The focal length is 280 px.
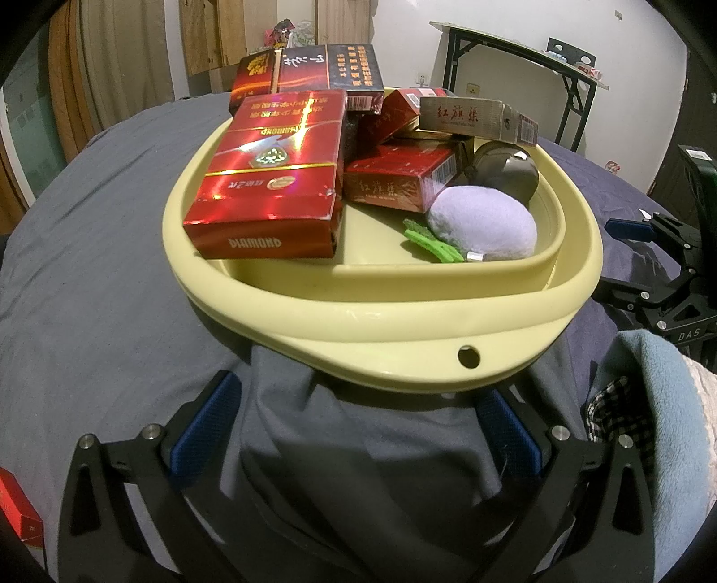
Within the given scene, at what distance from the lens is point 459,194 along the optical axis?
5.24 inches

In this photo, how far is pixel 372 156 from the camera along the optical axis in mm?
159

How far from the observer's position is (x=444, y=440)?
0.300 feet

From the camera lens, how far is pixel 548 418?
0.095m

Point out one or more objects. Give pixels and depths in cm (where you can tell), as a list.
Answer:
- green clip (429,242): 13.4 cm
- small red box (16,511)
- DIAMOND carton (268,179): 9.4 cm
- pale yellow basin (381,314): 8.5 cm

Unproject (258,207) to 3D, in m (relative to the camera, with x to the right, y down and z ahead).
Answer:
(-0.034, -0.031, 0.089)

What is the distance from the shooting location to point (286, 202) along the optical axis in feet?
0.294

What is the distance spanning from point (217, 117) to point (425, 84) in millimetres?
1908

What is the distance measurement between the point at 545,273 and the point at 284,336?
0.123 meters

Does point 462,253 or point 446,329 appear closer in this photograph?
point 446,329

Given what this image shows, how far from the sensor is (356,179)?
153 mm

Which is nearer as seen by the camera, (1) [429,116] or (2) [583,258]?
(2) [583,258]

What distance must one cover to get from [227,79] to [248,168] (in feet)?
7.071

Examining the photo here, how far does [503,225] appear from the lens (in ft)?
0.393

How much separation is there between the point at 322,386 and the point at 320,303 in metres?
0.033

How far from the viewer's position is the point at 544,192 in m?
0.148

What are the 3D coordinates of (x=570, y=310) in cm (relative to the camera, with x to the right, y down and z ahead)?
(9.1, 0.6, 9.1)

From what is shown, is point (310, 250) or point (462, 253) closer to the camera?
point (310, 250)
